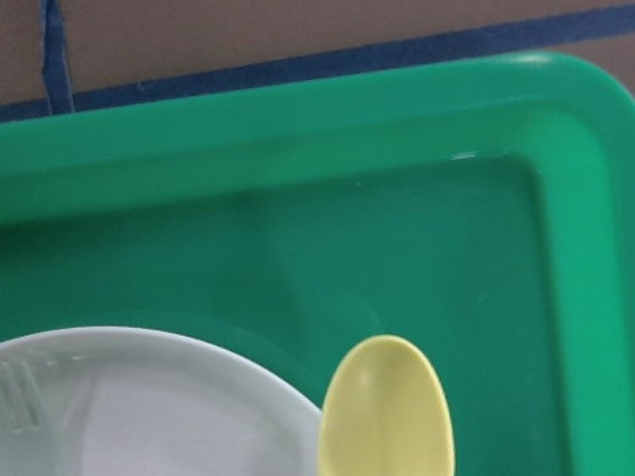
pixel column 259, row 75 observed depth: 20 cm
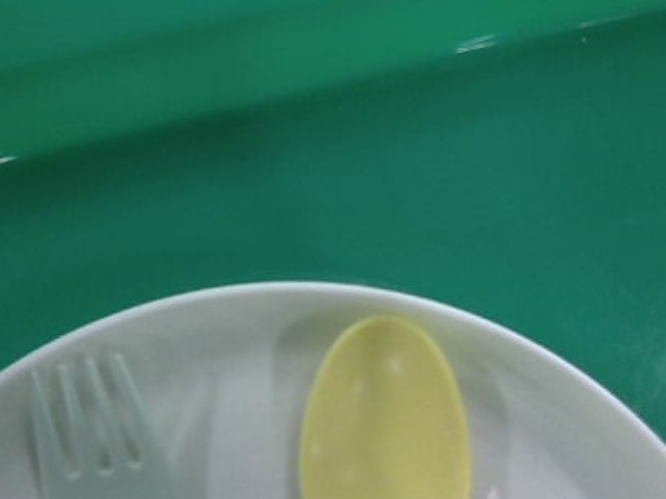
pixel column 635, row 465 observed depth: 15 cm
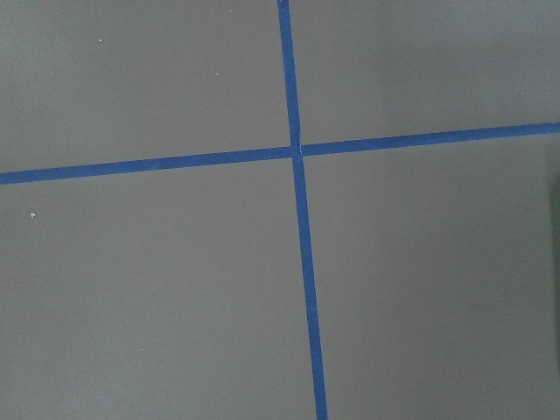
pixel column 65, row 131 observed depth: 38 cm
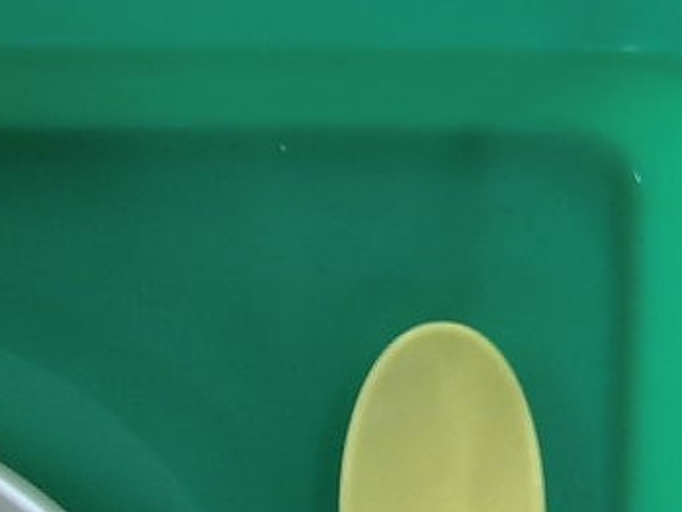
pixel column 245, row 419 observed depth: 16 cm
